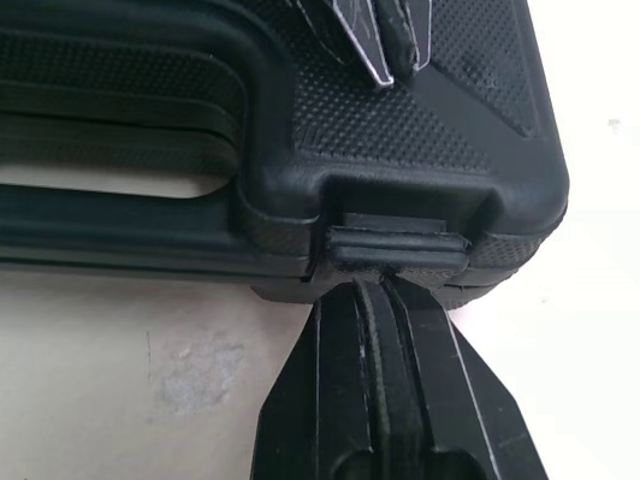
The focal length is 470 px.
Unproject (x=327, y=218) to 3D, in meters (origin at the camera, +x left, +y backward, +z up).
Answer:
(-0.001, -0.091, 0.004)

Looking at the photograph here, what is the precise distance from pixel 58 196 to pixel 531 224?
9.2cm

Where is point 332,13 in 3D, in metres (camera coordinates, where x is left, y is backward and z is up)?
(-0.002, -0.086, 0.041)

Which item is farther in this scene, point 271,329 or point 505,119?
point 271,329

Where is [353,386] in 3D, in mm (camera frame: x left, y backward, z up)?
(-4, -62, -19)

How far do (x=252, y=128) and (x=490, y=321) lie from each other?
0.278 ft

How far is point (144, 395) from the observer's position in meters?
0.12

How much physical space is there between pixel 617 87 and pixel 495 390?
0.17 m

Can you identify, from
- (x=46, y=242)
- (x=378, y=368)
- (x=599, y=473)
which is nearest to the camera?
(x=378, y=368)

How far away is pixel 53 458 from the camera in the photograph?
11.2 centimetres

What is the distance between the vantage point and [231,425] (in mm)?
117

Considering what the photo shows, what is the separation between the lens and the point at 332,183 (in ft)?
0.28

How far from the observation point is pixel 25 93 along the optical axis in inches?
4.15

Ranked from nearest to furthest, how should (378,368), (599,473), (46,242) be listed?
1. (378,368)
2. (46,242)
3. (599,473)

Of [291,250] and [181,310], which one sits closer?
[291,250]

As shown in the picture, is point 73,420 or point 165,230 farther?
point 73,420

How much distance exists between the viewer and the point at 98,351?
0.12 metres

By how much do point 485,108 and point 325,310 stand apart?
0.05 m

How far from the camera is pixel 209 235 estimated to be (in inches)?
3.70

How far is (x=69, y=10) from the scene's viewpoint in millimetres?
89

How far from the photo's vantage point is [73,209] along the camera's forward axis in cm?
9.2

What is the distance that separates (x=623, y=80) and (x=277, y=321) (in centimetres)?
16.5

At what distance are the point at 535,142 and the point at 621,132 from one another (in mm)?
100
